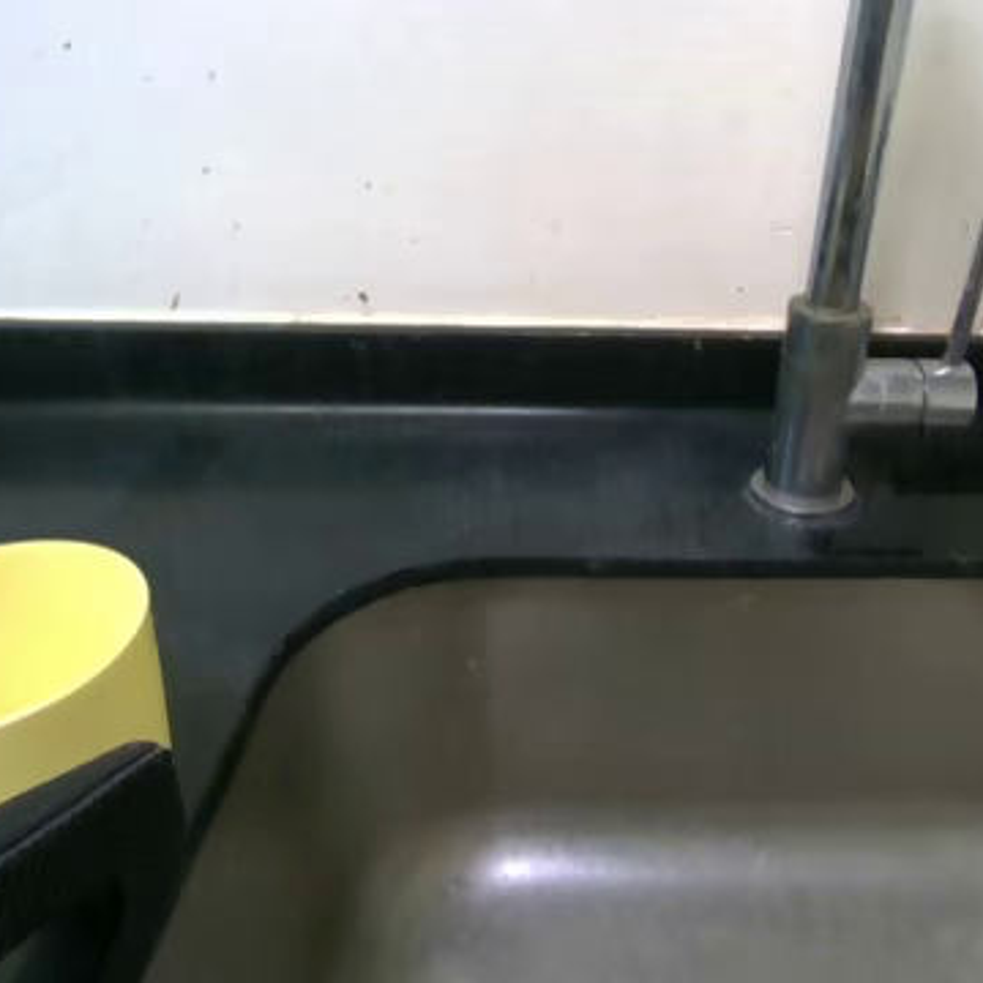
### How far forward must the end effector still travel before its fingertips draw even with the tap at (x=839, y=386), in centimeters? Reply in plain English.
Looking down the gripper's axis, the fingertips are behind the tap at (x=839, y=386) by 30.5 cm.

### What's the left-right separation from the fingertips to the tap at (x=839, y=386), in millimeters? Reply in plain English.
The TCP must translate sideways to align with the tap at (x=839, y=386), by 95 mm to the right.

